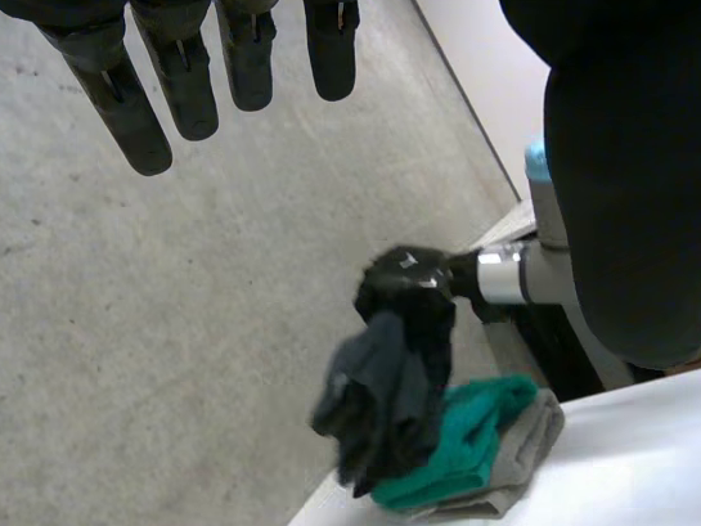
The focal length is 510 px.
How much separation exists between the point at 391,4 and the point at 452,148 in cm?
76.8

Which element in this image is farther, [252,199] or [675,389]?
[252,199]

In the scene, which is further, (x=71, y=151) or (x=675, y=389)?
(x=71, y=151)

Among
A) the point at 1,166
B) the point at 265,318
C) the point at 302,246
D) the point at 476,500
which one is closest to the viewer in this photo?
the point at 476,500

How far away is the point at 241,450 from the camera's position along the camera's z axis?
2.639ft

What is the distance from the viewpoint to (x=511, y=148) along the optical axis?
2471 millimetres

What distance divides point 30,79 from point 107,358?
464 mm

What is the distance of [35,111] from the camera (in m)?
0.782

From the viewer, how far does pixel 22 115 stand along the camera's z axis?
76.3cm

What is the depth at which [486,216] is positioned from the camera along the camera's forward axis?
2.157 m

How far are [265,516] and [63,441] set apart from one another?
0.335 metres

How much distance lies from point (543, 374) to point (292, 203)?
4.061 feet

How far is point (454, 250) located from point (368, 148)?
480mm

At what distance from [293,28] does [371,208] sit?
595 mm

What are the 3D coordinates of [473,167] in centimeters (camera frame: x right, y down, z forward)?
(55.7, -42.8, 230.1)

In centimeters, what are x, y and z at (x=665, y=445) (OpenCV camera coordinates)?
(32.5, 18.9, 51.1)

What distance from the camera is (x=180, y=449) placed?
0.728 metres

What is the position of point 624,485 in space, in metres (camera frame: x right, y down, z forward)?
(0.271, 0.220, 0.487)

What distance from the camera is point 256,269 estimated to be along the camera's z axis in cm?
100.4

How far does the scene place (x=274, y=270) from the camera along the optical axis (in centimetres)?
104.1

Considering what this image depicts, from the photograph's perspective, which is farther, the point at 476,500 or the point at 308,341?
the point at 308,341

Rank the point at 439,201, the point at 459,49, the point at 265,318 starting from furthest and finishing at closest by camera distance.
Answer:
the point at 459,49 > the point at 439,201 > the point at 265,318

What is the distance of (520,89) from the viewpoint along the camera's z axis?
236.9 centimetres
